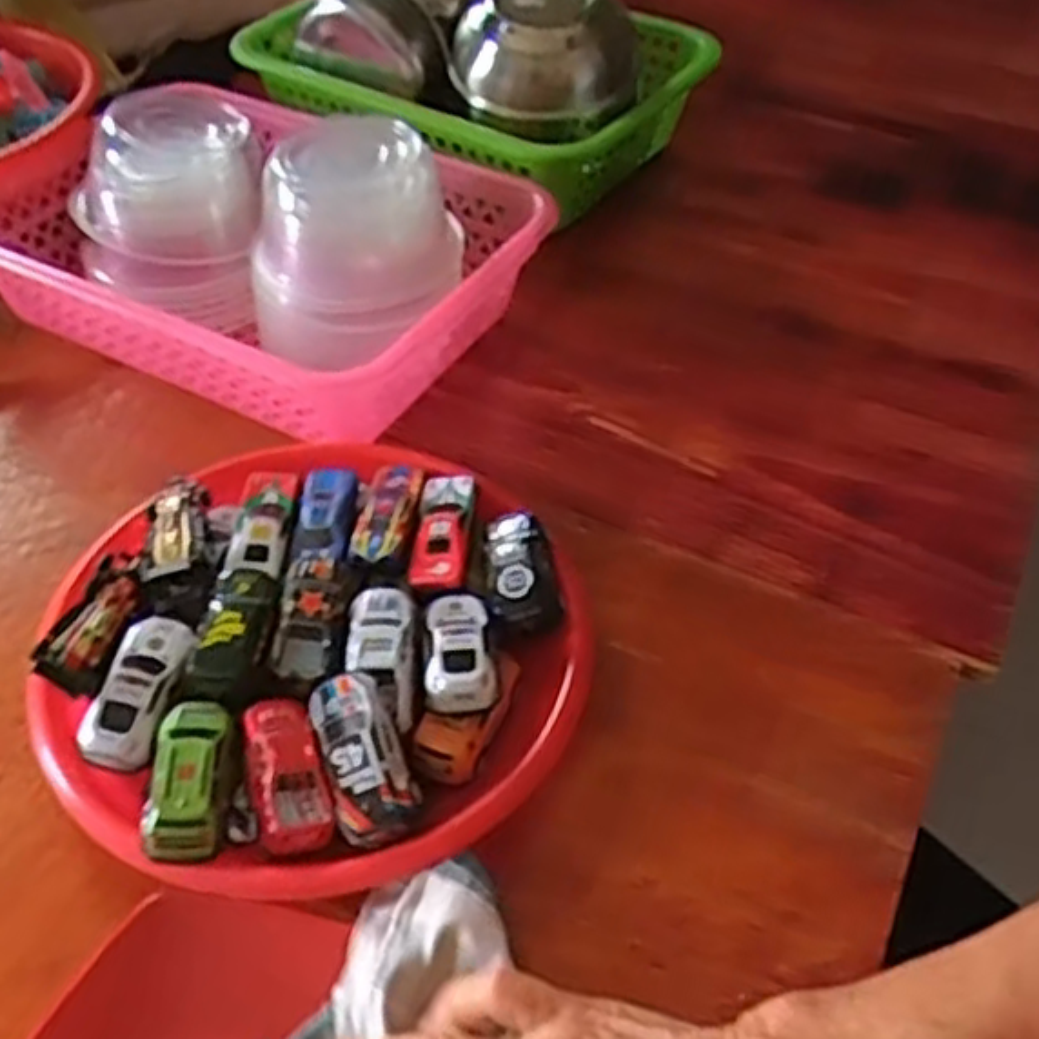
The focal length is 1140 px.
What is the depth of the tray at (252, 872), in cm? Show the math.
Edge pixels: (26, 678), (592, 678)
True size ≈ 23.9 cm
Size in pixels = 592 − 26 = 566 px
Depth = focal length × true size / size in pixels = 1140 × 23.9 / 566 = 48.1 cm
